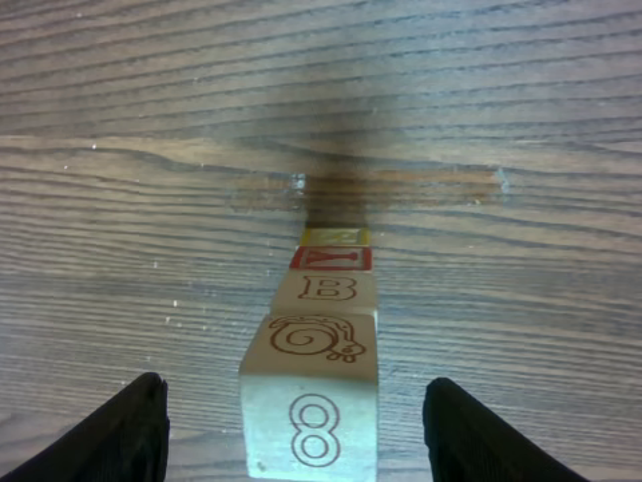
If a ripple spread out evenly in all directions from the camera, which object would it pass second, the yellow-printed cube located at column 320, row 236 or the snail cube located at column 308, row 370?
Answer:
the yellow-printed cube
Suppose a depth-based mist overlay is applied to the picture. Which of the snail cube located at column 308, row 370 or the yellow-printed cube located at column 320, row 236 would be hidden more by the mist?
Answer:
the yellow-printed cube
